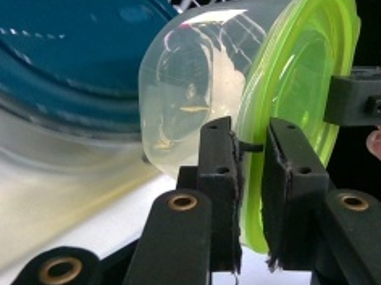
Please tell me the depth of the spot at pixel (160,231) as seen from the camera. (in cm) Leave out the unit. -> 6.4
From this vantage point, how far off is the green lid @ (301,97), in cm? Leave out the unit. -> 16.8
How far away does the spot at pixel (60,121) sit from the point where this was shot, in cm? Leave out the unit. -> 15.7
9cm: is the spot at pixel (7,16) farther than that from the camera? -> yes
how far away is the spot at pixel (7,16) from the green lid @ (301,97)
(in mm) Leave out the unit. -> 146
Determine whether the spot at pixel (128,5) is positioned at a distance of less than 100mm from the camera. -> no
